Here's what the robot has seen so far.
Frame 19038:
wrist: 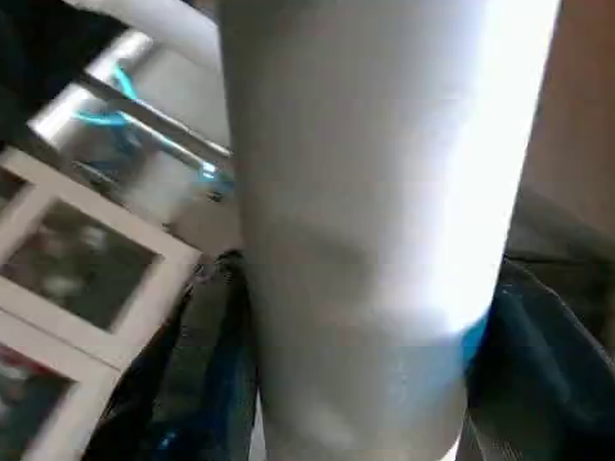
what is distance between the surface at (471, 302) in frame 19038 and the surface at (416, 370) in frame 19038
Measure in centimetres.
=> 1.4
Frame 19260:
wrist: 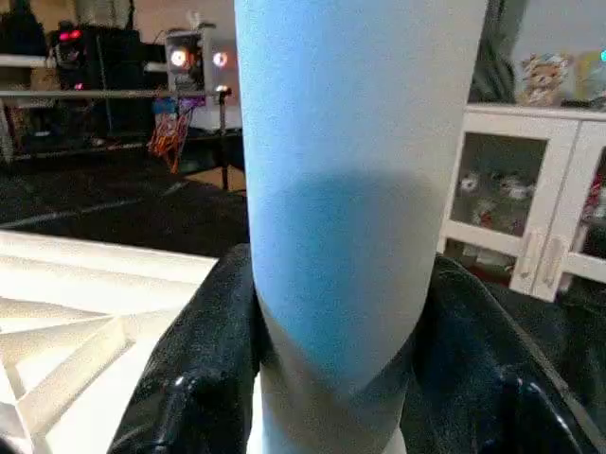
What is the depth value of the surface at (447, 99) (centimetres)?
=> 6.0
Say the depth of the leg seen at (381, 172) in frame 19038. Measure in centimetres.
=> 6.4
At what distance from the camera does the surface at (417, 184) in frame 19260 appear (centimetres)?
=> 6.5
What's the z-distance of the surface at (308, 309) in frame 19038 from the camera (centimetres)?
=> 7.7
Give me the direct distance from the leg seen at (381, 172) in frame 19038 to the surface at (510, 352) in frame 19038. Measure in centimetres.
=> 3.6
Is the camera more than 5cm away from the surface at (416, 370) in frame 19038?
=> yes
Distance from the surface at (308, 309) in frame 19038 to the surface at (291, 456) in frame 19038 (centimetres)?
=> 3.6
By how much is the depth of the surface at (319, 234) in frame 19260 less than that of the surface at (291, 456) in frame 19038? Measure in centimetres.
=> 2.8
